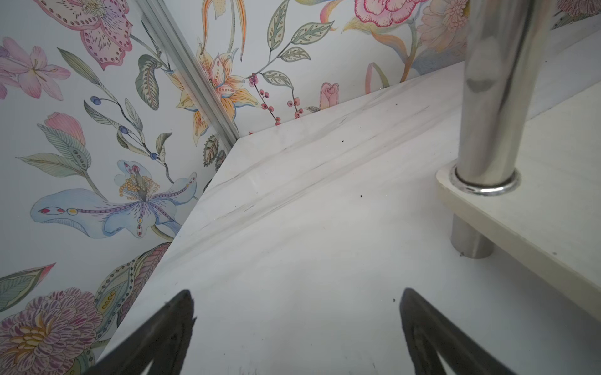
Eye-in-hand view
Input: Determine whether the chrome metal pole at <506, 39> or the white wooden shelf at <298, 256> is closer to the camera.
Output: The chrome metal pole
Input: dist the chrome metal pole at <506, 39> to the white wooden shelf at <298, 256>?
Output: About 196 mm
